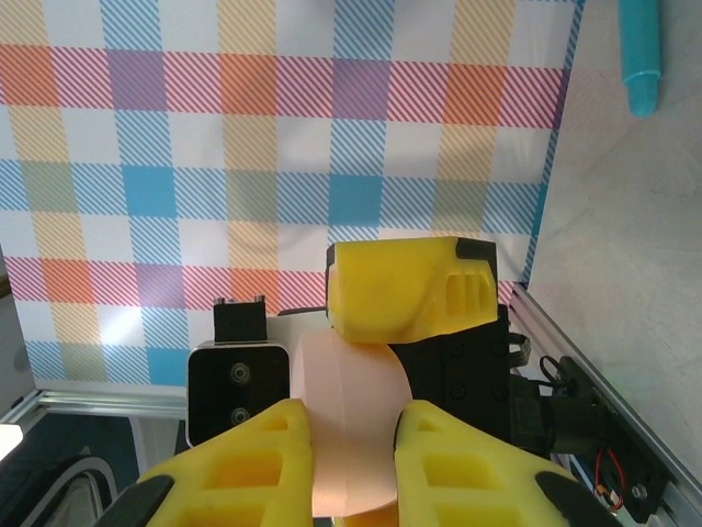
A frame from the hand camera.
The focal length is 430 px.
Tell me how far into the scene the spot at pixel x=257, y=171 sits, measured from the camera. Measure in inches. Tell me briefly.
28.1in.
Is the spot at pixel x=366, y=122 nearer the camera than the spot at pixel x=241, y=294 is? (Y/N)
Y.
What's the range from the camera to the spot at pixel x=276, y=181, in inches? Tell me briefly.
Maybe 28.3in.
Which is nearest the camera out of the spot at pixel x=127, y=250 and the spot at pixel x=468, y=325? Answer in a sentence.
The spot at pixel x=468, y=325 is closer to the camera.
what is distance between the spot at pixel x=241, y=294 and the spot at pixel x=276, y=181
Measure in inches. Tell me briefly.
8.7in or so.
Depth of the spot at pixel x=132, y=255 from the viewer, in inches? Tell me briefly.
30.4in, roughly.
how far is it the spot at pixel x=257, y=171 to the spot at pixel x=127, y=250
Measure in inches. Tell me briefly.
Looks like 11.1in.
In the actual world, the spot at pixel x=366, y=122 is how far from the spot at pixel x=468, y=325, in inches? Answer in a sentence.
That's roughly 24.2in.
